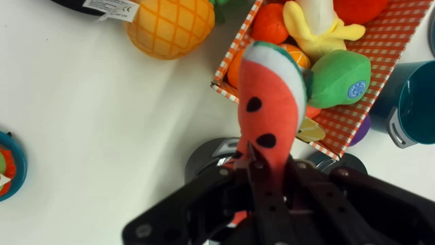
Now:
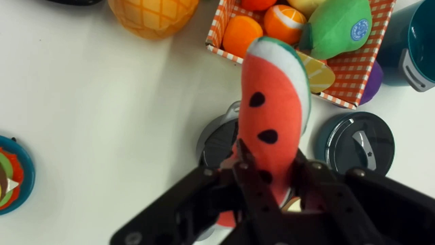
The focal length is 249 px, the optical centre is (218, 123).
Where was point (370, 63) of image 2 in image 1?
[360, 120]
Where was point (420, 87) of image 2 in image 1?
[400, 144]
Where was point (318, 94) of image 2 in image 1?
[308, 142]
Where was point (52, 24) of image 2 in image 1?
[61, 26]
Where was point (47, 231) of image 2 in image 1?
[31, 223]
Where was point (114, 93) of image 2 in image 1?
[114, 102]
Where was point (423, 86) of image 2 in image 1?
[403, 143]
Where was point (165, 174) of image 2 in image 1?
[152, 184]
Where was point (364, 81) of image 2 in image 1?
[351, 135]
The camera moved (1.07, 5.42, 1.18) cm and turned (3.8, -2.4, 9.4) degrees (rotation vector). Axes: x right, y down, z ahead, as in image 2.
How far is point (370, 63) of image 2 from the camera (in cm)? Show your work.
Same point in image 1: (360, 120)
Lens distortion: small
With the camera's turn undone = (360, 120) rotated by (-3.8, 2.4, -9.4) degrees = (373, 112)
Parallax in y = 112 - 63 = 49 px
Pixels from centre = 112 - 123 = -11 px
Depth = (focal length * move down - pixels from centre * move ahead) / parallax = (249 * 5.42 - (-11) * 1.18) / 49 = (1349.58 - (-12.98)) / 49 = 1362.56 / 49 = 27.8 cm
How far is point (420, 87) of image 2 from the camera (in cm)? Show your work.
Same point in image 1: (400, 144)
Lens distortion: small
With the camera's turn undone = (400, 144) rotated by (-3.8, 2.4, -9.4) degrees = (420, 130)
Parallax in y = 130 - 87 = 43 px
Pixels from centre = 130 - 123 = 7 px
Depth = (focal length * move down - pixels from centre * move ahead) / parallax = (249 * 5.42 - 7 * 1.18) / 43 = (1349.58 - 8.26) / 43 = 1341.32 / 43 = 31.2 cm
